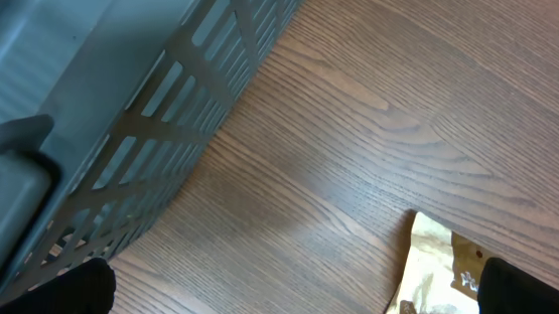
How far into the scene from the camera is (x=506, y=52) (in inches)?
13.24

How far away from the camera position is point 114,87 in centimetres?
10.5

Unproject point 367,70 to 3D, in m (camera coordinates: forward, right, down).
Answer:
(0.342, 0.092, -0.091)

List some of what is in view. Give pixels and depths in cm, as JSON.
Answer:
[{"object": "packet", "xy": [441, 281], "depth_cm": 29.1}, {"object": "grey slatted basket", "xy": [89, 131], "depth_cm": 10.5}]

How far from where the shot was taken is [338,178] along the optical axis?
0.339 m

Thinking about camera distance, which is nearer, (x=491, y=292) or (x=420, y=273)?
(x=491, y=292)

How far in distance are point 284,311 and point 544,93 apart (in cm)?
35.8

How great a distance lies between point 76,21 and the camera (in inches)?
13.63

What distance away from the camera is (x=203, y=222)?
344mm

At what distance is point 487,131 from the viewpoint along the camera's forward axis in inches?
13.15

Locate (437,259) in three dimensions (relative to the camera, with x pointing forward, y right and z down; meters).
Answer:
(0.292, 0.145, 0.094)

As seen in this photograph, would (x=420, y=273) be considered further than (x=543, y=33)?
No

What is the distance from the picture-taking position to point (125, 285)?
346 millimetres

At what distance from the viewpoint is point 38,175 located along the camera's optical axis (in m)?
0.094

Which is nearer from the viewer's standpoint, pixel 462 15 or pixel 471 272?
pixel 471 272

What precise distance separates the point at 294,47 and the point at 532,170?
282mm

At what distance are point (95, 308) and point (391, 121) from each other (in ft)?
1.020

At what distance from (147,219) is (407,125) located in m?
0.269
